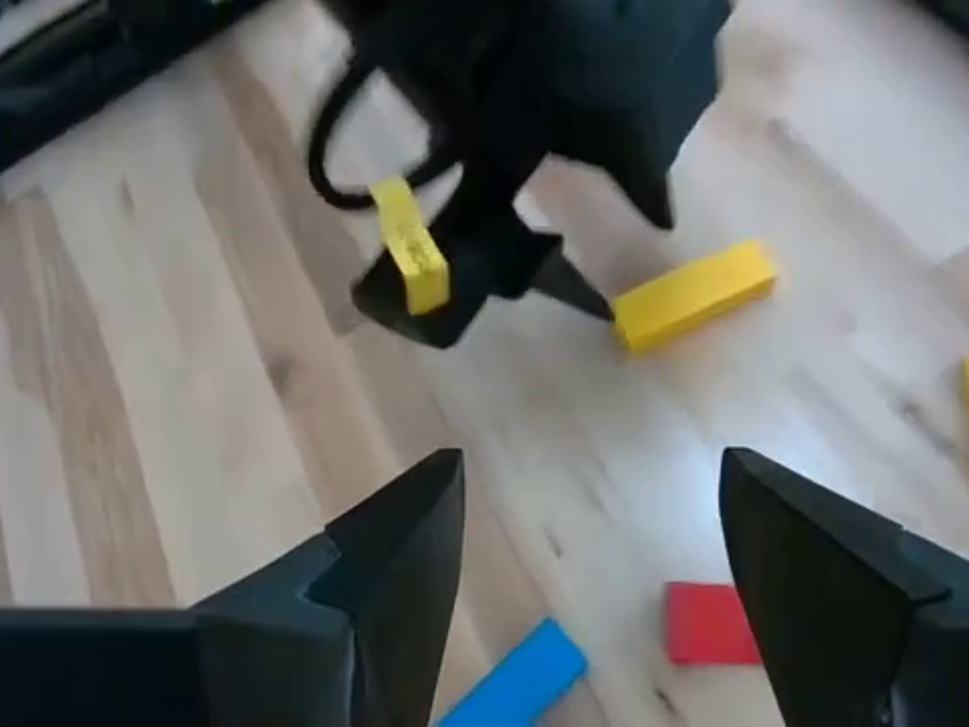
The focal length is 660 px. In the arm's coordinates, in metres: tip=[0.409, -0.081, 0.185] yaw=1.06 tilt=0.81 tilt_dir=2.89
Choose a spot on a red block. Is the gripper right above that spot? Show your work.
Red block: pixel (711, 620)
Spot straight below the gripper: (664, 580)
Offset right in the image ≈ 0.016 m
Offset up in the image ≈ -0.015 m
Image right, in the arm's axes = (cos(yaw), sin(yaw)) = (cos(1.06), sin(1.06)) = (0.489, 0.872)
Image up, in the arm's axes = (-sin(yaw), cos(yaw)) = (-0.872, 0.489)
Move = offset right × image right + offset up × image up = 0.016 × (0.489, 0.872) + (-0.015) × (-0.872, 0.489) = (0.021, 0.007) m
New position = tip + move = (0.409, -0.081) + (0.021, 0.007) = (0.430, -0.074) m
Distance to move = √(0.021² + 0.007²) = 0.022 m
Lined up (within 0.02 m)? 0.022 ≥ 0.02, so no
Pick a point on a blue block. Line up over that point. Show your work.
Blue block: pixel (509, 677)
Spot straight below the gripper: (664, 580)
Offset right in the image ≈ -0.066 m
Offset up in the image ≈ -0.036 m
Image right, in the arm's axes = (cos(yaw), sin(yaw)) = (cos(1.06), sin(1.06)) = (0.489, 0.872)
Image up, in the arm's axes = (-sin(yaw), cos(yaw)) = (-0.872, 0.489)
Move = offset right × image right + offset up × image up = -0.066 × (0.489, 0.872) + (-0.036) × (-0.872, 0.489) = (-0.001, -0.075) m
New position = tip + move = (0.409, -0.081) + (-0.001, -0.075) = (0.408, -0.156) m
Distance to move = √((-0.001)² + (-0.075)²) = 0.075 m
Already lined up (within 0.02 m)? 0.075 ≥ 0.02, so no
